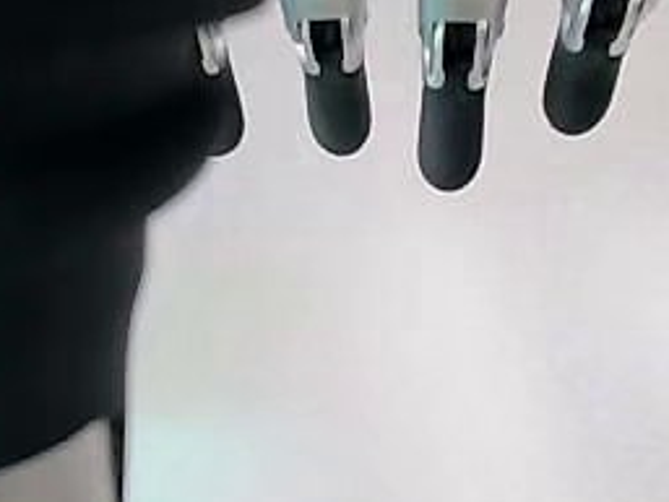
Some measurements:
| real distance pixel 534,422 to pixel 6,440 | 80.1 centimetres |
| nearer item, pixel 11,453 vs pixel 534,422 | pixel 11,453 |
| point-to-point distance pixel 97,196–pixel 394,370 | 96.9 centimetres |
| lens-to-pixel 394,370 distance | 101.5 centimetres |
| pixel 191,175 depth value | 7.1 centimetres |
| estimated 3D distance, pixel 100,144 to pixel 191,175 | 1.0 centimetres |
| pixel 6,440 camera distance | 6.6 centimetres |
